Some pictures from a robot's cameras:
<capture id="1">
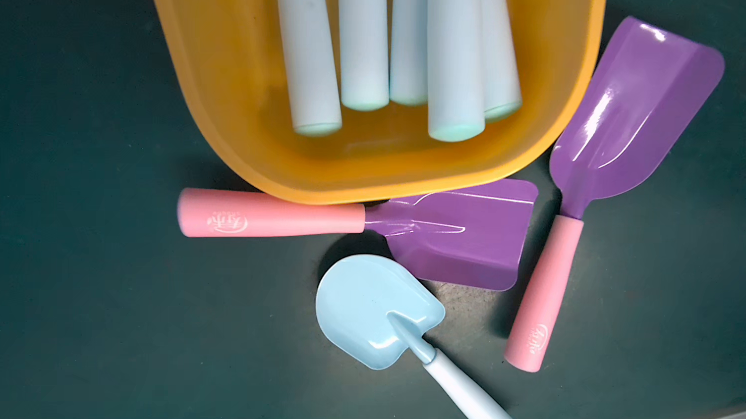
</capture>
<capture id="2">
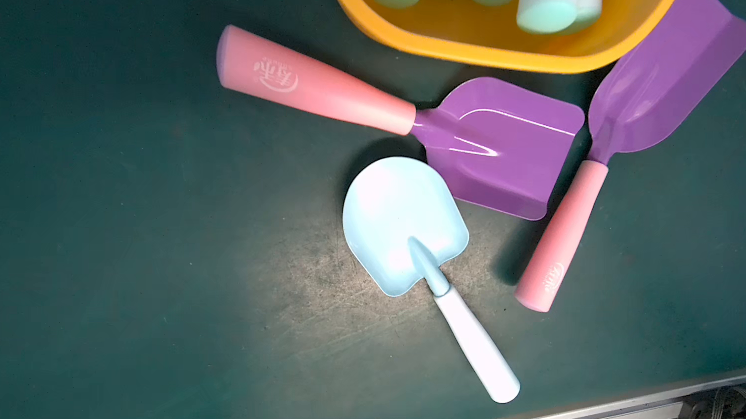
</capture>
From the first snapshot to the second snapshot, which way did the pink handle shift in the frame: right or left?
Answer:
left
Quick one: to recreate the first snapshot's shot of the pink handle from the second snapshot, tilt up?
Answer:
yes
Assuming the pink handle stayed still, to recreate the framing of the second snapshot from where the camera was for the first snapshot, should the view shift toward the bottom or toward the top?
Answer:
toward the bottom
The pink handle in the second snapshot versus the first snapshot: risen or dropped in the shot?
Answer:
risen
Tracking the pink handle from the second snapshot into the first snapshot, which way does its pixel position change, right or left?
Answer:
right
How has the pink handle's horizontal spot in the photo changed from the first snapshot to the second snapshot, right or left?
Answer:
left
